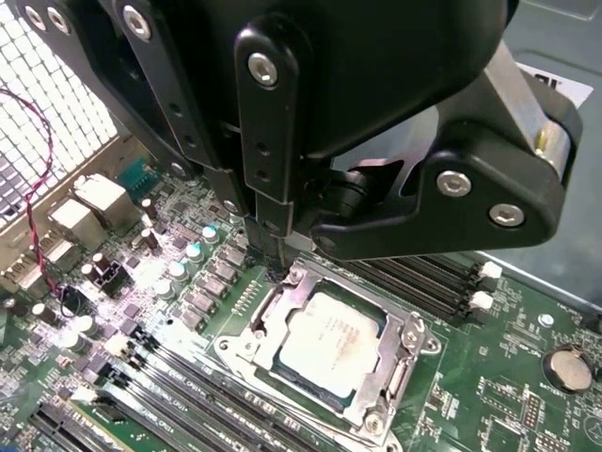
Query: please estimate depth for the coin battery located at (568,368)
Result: around 7.4 in
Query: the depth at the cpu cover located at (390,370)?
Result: around 7.2 in
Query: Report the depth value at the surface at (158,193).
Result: around 9.5 in
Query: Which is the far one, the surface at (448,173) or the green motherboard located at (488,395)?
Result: the green motherboard located at (488,395)
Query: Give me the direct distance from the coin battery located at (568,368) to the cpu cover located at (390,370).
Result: around 3.7 in
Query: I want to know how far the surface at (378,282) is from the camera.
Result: around 8.4 in
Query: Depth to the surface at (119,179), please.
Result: around 9.1 in
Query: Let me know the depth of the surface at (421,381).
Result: around 7.4 in
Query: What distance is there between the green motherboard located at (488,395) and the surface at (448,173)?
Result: around 6.4 in
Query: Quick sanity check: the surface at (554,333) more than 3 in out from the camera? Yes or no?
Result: yes
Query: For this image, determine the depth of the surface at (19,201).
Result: around 7.2 in
